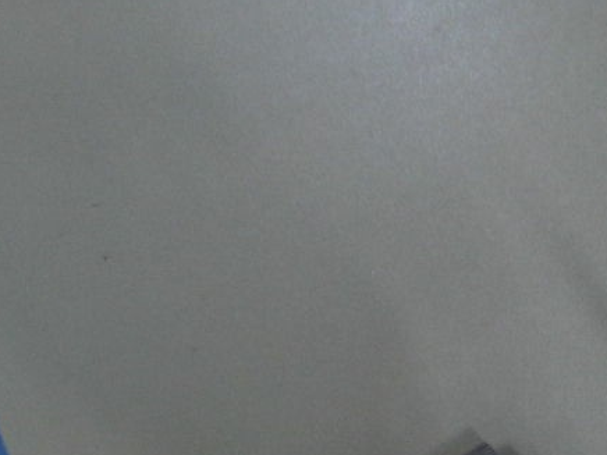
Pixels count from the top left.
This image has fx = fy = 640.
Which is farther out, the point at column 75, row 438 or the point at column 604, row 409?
the point at column 75, row 438

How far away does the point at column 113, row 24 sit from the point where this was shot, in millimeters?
273 mm

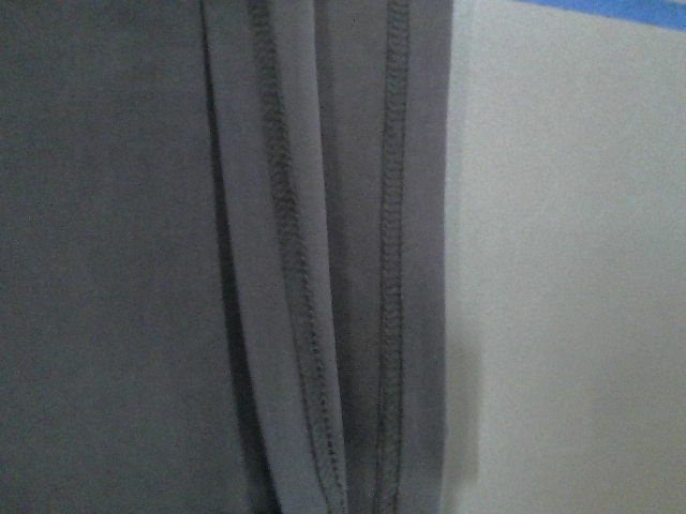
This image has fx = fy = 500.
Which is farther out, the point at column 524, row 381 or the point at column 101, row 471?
the point at column 524, row 381

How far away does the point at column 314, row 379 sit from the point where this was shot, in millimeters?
149 mm

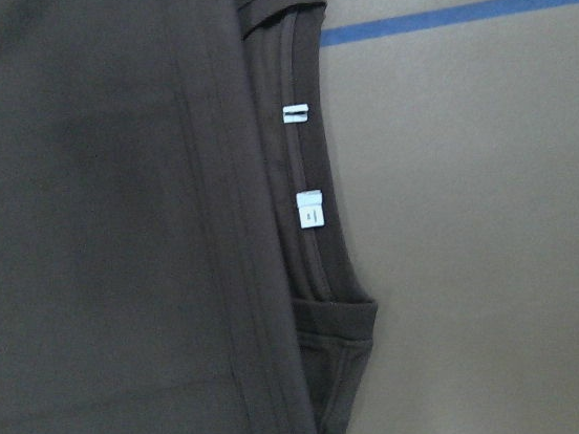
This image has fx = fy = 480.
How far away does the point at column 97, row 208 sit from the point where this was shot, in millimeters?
273 mm

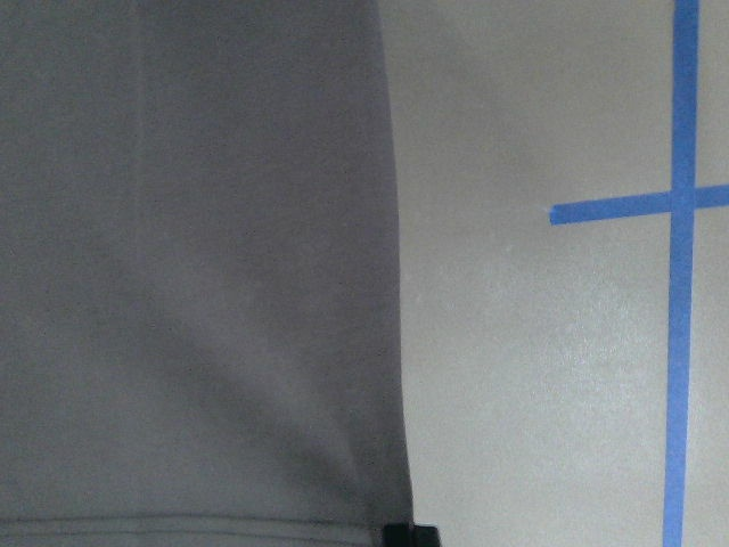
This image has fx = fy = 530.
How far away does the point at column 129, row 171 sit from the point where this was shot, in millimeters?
244 mm

